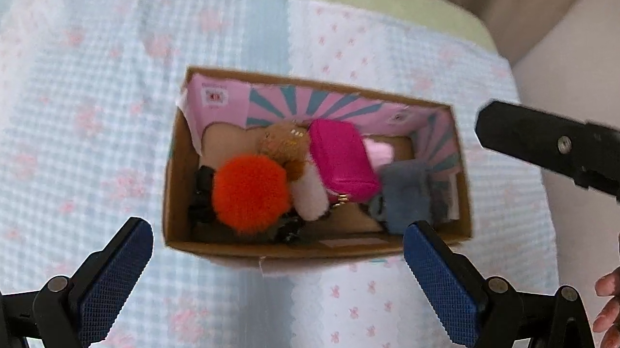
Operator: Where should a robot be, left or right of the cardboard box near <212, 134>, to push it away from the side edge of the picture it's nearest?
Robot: left
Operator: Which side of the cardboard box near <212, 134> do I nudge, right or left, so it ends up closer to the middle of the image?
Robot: left
